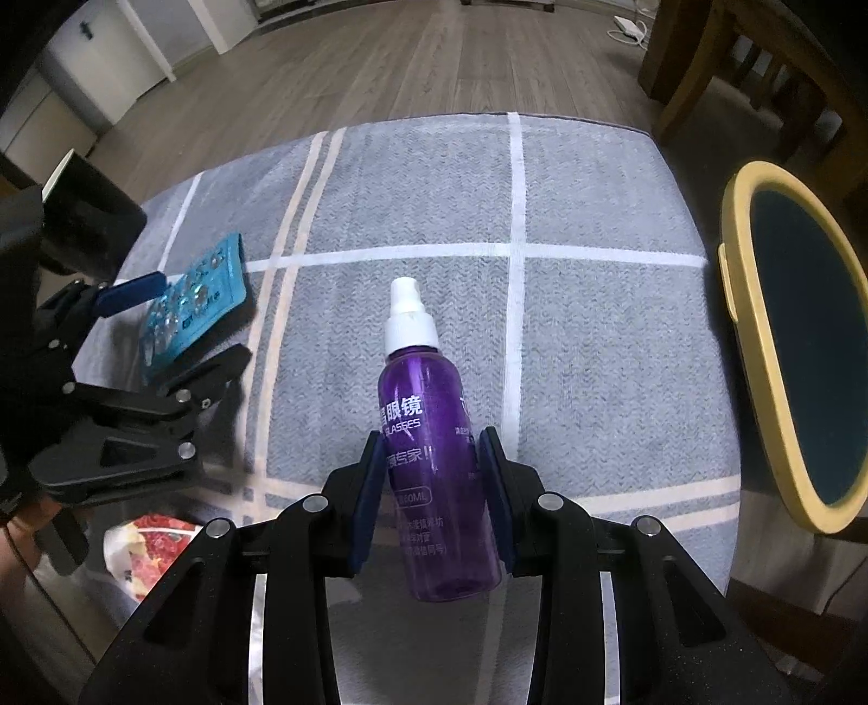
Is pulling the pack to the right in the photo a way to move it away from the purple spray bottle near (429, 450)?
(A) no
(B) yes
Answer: A
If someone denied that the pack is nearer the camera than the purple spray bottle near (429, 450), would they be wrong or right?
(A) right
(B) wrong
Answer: A
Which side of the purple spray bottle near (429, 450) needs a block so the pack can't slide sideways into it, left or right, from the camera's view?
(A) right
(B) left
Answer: B
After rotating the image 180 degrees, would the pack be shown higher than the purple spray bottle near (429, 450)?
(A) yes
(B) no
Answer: B
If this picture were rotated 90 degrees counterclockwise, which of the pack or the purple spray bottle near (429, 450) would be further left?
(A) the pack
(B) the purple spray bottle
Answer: A
